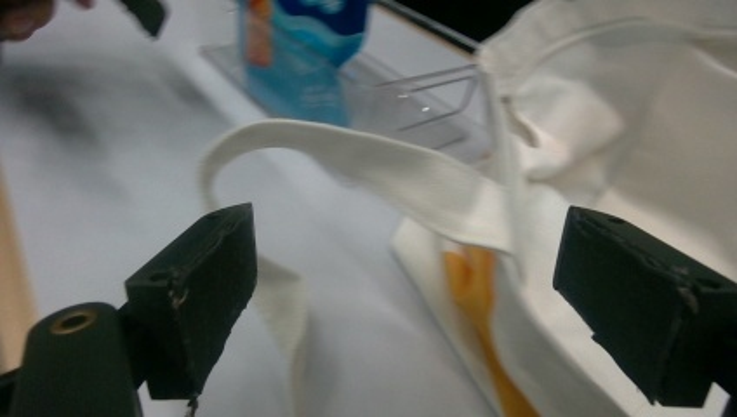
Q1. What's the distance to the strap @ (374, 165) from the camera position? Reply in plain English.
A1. From the lens, the strap @ (374, 165) is about 4.7 inches away.

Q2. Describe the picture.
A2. A blurry close-up shows a robot's dark gripper jaws near an off-white cloth bag with a looping strap, with an orange utensil-like object and a clear tray holding a blue package nearby.

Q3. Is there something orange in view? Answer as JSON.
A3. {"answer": "yes"}

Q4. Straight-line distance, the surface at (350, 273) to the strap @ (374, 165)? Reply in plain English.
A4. The surface at (350, 273) and the strap @ (374, 165) sit about 4.4 inches from each other.

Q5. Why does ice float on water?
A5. Ice floats because water expands as it freezes, making it less dense than liquid water.

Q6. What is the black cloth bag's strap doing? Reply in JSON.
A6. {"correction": "The cloth bag is white, not black.", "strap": "It loops out over the pale surface."}

